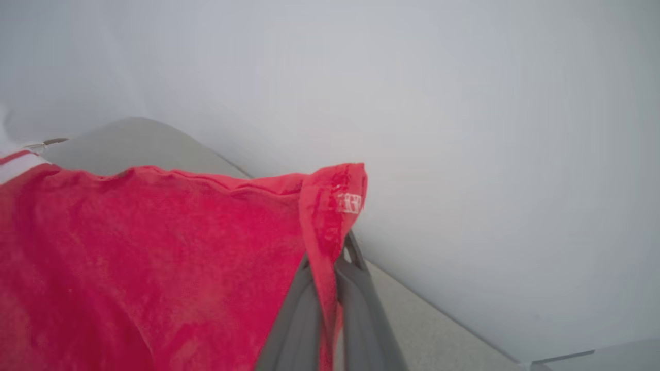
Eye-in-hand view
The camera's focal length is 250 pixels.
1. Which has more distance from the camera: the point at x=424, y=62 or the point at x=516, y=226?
The point at x=516, y=226.
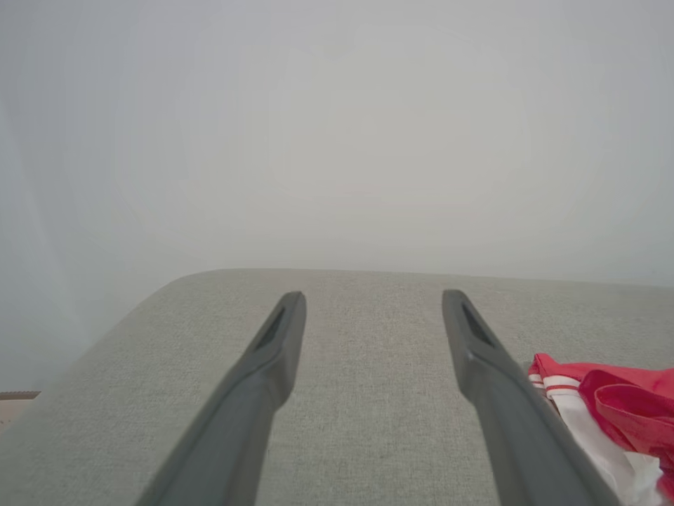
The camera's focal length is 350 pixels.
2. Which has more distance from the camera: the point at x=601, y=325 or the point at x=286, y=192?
The point at x=286, y=192.
